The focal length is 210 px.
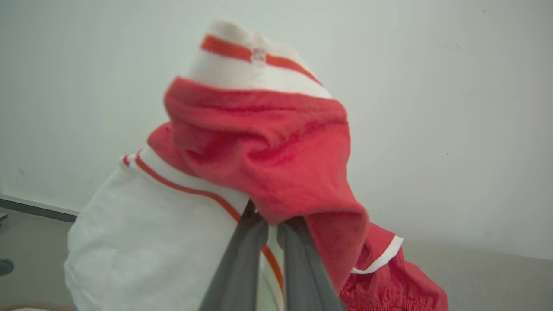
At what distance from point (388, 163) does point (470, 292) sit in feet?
1.321

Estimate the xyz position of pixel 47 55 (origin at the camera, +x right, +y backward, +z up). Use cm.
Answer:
(-68.9, -58.7, 34.9)

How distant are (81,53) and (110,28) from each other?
121 millimetres

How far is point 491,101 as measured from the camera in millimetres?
586

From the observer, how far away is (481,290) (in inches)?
13.94

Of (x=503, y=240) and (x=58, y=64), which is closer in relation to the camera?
(x=58, y=64)

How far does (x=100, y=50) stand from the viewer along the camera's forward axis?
582 mm

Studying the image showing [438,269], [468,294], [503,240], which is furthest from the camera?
[503,240]

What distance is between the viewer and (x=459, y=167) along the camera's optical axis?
660 mm

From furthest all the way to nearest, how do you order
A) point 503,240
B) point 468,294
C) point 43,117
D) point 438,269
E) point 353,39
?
1. point 503,240
2. point 43,117
3. point 353,39
4. point 438,269
5. point 468,294

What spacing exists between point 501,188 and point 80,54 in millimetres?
1407

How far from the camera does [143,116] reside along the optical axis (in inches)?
25.44

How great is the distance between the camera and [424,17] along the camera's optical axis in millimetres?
527

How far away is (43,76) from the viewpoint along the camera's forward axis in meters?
0.606

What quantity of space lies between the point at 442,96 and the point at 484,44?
6.77 inches

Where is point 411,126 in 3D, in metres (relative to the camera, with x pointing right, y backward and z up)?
(0.408, -0.625, 0.135)

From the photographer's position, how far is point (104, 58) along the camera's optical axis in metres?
0.590

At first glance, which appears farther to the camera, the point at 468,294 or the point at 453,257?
the point at 453,257

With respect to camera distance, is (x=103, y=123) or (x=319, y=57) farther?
(x=103, y=123)

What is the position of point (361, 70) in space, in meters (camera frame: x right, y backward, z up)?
(0.238, -0.580, 0.281)

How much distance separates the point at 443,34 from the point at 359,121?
0.309 m

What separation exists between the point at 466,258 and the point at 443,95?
44.3cm

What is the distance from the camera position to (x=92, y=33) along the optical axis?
0.566 m
